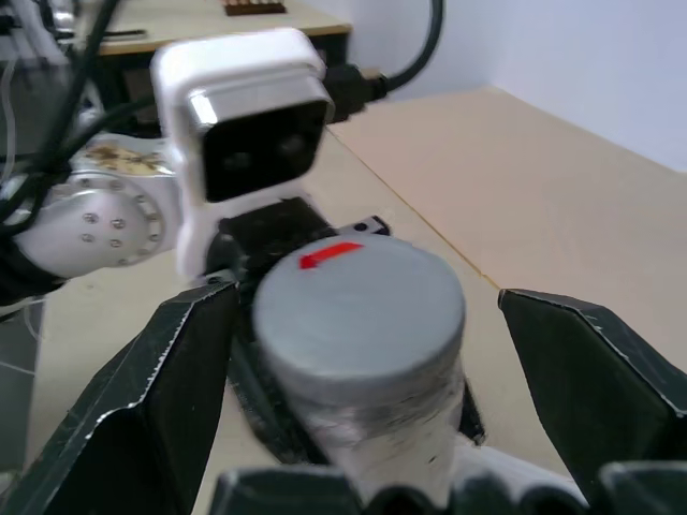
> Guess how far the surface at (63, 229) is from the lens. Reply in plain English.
Looks like 0.202 m.
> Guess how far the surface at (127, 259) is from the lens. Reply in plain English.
Looks like 0.227 m.
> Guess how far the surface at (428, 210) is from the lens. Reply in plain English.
Looks like 0.507 m.
